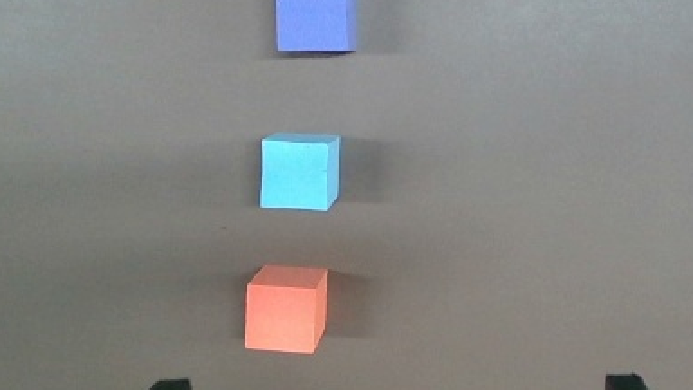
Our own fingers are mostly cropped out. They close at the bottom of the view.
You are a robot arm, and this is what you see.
[request] Determine if the end effector, advanced 700 mm along its pointing direction, would still be short of the sky-blue block located at x=300, y=163. Write 1 for yes and 0 for no.
[reply] 0
[request] What lateral correction lines the TCP up with the sky-blue block located at x=300, y=163?
[reply] left 110 mm
